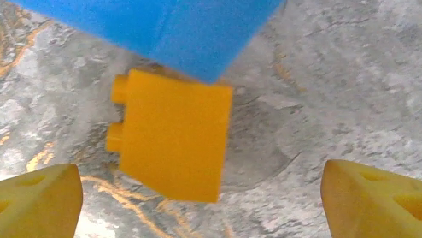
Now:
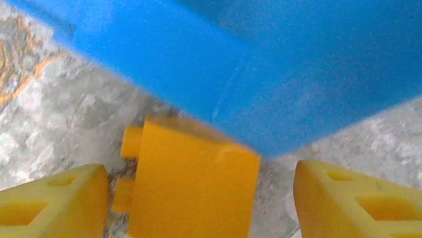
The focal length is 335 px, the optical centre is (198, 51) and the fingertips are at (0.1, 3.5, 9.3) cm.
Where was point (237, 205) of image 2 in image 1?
[214, 138]
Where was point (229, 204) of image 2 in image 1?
[207, 137]
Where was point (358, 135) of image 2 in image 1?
[343, 70]
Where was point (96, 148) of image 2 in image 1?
[93, 105]
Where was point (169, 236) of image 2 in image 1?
[159, 171]
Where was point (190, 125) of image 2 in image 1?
[174, 74]
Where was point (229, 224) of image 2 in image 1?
[207, 160]
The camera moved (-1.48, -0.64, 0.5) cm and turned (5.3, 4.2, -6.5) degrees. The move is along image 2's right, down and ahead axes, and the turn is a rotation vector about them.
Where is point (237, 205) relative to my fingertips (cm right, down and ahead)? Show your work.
In image 1: (214, 138)
Lens distortion: small
With the camera's turn undone = (214, 138) rotated by (-5.3, -4.2, 6.5) degrees = (178, 172)
Shift in x = 178 - 237 = -59 px
Pixels from centre = 178 - 198 = -20 px
Depth = (focal length × move right - pixels from centre × move ahead) / shift = (335 × (-1.48) - (-20) × 0.5) / (-59) = (-495.8 - (-10)) / (-59) = -485.8 / (-59) = 8.2 cm
Right of the camera = (x - centre x) × depth / focal length = (237 - 198) × 8.2 / 335 = 1.0 cm
Down from the camera = (y - centre y) × depth / focal length = (205 - 51) × 8.2 / 335 = 3.8 cm
From the fingertips = (right, down, depth) - fingertips = (1.0, 3.8, 8.2) - (0.1, 3.5, 9.3) = (0.9, 0.3, -1.1) cm
If I closed now, would that point be between the fingertips? yes
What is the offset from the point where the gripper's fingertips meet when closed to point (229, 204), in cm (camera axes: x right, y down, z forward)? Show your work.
In image 1: (207, 137)
Lens distortion: small
With the camera's turn undone = (207, 137) rotated by (-5.3, -4.2, 6.5) degrees = (170, 170)
Shift in x = 170 - 229 = -59 px
Pixels from centre = 170 - 198 = -28 px
Depth = (focal length × move right - pixels from centre × move ahead) / shift = (335 × (-1.48) - (-28) × 0.5) / (-59) = (-495.8 - (-14)) / (-59) = -481.8 / (-59) = 8.2 cm
Right of the camera = (x - centre x) × depth / focal length = (229 - 198) × 8.2 / 335 = 0.8 cm
Down from the camera = (y - centre y) × depth / focal length = (204 - 51) × 8.2 / 335 = 3.7 cm
From the fingertips = (right, down, depth) - fingertips = (0.8, 3.7, 8.2) - (0.1, 3.5, 9.3) = (0.7, 0.2, -1.1) cm
If I closed now, would that point be between the fingertips? yes
